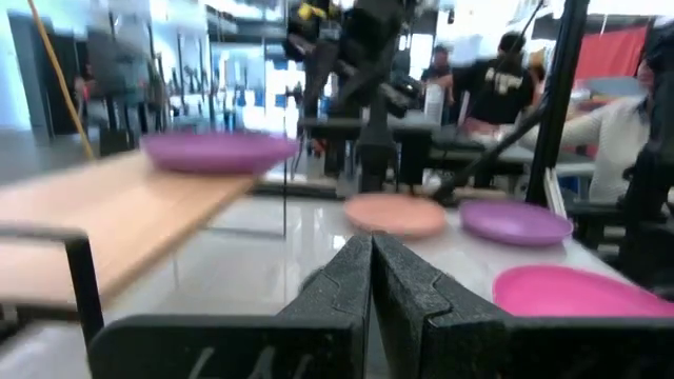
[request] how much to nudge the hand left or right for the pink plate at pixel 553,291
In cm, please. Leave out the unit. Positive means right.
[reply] 26.0
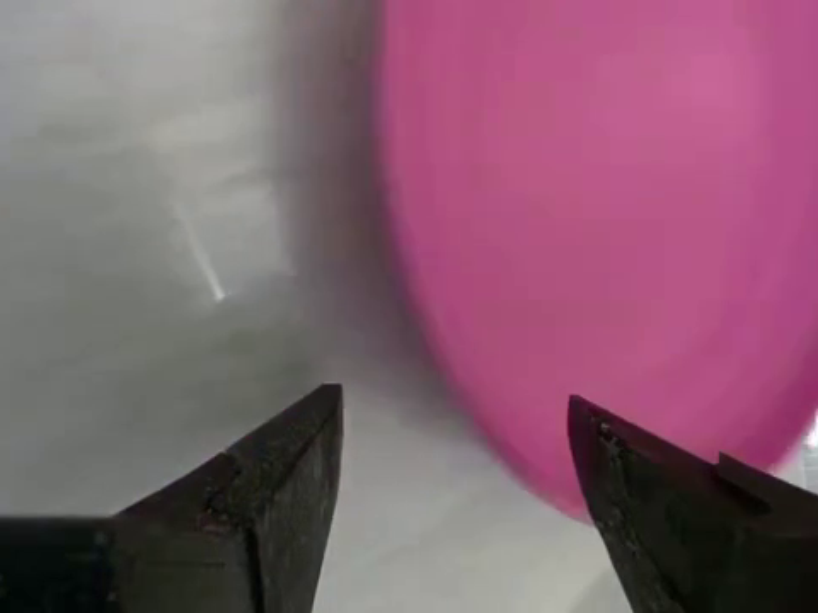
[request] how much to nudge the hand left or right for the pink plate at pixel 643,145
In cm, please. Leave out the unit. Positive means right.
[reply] 6.5
